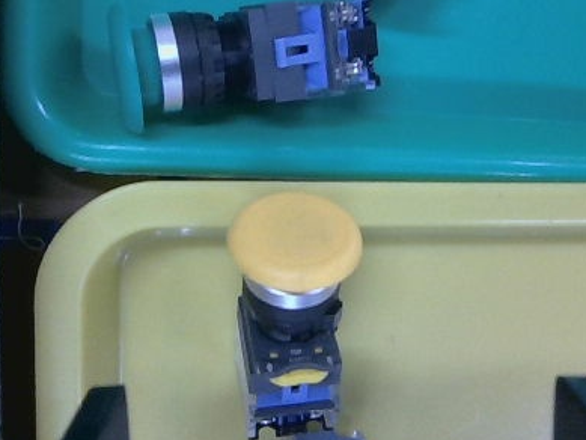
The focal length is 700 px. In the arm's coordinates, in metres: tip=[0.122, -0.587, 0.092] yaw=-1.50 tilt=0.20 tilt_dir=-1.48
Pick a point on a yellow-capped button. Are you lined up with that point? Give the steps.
Yellow-capped button: pixel (289, 327)
Spot straight below the gripper: (297, 329)
Gap right in the image ≈ -0.001 m
Gap up in the image ≈ -0.001 m
Image right, in the arm's axes = (cos(yaw), sin(yaw)) = (cos(-1.50), sin(-1.50)) = (0.071, -0.997)
Image up, in the arm's axes = (-sin(yaw), cos(yaw)) = (0.997, 0.071)
Move = gap right × image right + gap up × image up = -0.001 × (0.071, -0.997) + (-0.001) × (0.997, 0.071) = (-0.001, 0.001) m
New position = tip + move = (0.122, -0.587) + (-0.001, 0.001) = (0.121, -0.586) m
Length of the move = √((-0.001)² + 0.001²) = 0.001 m
Lined up (within 0.02 m)? 0.001 < 0.02, so yes
